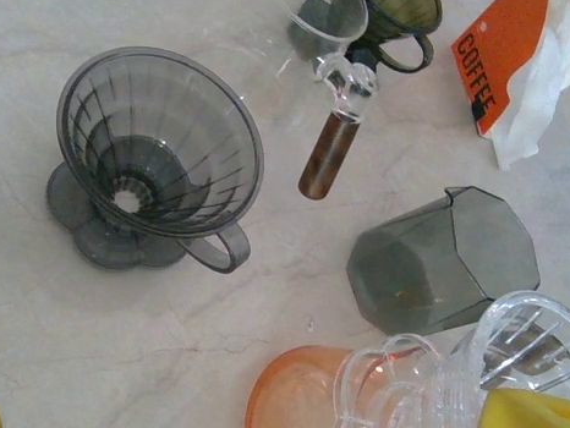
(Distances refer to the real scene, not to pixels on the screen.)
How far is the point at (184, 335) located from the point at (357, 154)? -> 23.1 centimetres
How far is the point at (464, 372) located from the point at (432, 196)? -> 31.9 centimetres
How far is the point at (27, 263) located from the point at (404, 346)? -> 20.6 centimetres
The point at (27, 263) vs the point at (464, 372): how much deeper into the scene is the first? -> 8.4 centimetres
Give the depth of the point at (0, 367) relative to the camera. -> 22.3 centimetres
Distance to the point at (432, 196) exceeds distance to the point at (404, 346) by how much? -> 21.7 centimetres
